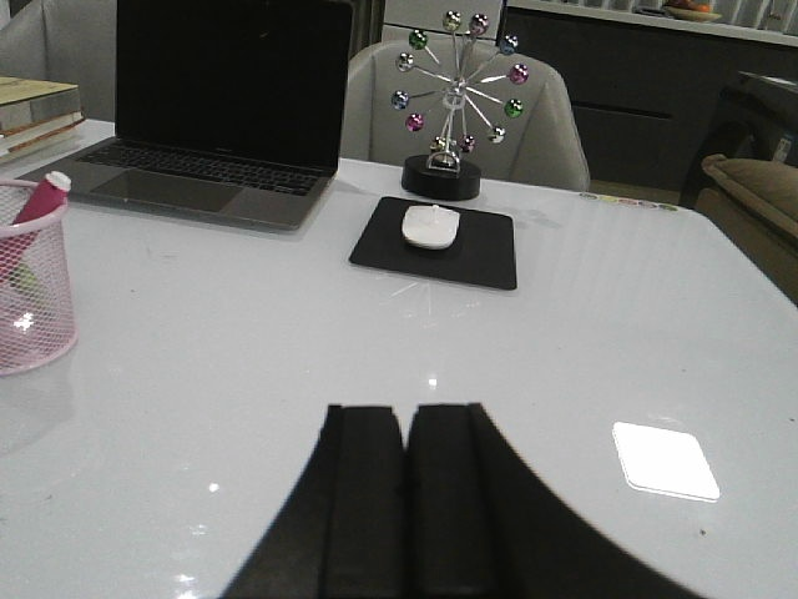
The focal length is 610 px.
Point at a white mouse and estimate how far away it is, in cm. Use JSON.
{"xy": [428, 225], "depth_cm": 64.1}
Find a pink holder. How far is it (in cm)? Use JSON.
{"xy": [38, 317], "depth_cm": 38.8}
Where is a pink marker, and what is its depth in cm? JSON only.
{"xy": [48, 196], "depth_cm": 37.7}
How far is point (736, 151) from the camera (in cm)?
191.9
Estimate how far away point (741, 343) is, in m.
0.544
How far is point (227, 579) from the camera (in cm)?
28.3
